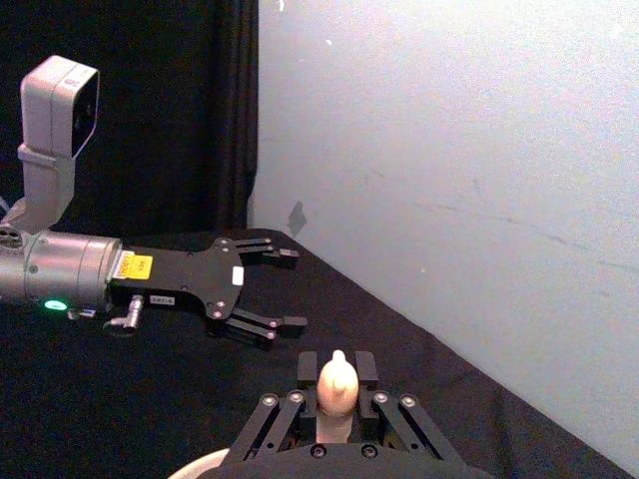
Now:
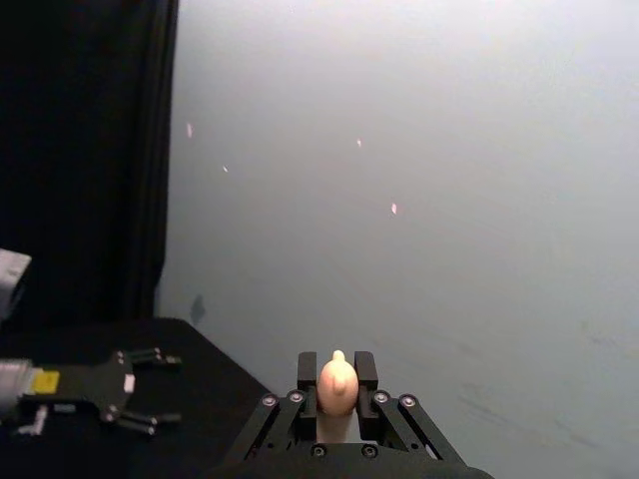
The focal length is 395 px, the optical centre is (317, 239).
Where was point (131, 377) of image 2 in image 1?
[239, 270]
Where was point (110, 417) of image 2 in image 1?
[218, 314]
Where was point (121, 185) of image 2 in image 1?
[208, 81]
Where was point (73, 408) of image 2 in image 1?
[172, 301]
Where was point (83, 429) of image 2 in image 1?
[185, 333]
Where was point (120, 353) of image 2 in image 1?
[224, 241]
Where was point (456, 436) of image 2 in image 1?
out of view
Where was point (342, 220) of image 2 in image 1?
[510, 73]
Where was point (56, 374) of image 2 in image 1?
[149, 259]
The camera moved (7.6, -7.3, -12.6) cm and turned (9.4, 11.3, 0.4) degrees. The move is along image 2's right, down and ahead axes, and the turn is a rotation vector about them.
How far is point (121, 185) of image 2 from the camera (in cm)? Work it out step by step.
Same point in image 1: (208, 81)
Lens distortion: small
Without the rotation = (208, 81) rotated by (-9.4, -11.3, -0.4) degrees = (125, 144)
Parallax in y = 144 - 185 = -41 px
Pixels from centre = 144 - 239 = -95 px
Depth = (focal length * move down - pixels from centre * move ahead) / parallax = (395 * (-7.3) - (-95) * (-12.6)) / (-41) = (-2883.5 - 1197) / (-41) = -4080.5 / (-41) = 99.5 cm
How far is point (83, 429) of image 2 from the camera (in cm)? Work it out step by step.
Same point in image 1: (185, 333)
Lens distortion: small
Without the rotation = (185, 333) rotated by (-9.4, -11.3, -0.4) degrees = (81, 420)
Parallax in y = 420 - 429 = -9 px, too small to triangulate
Depth by eye ≈ 52.6 cm
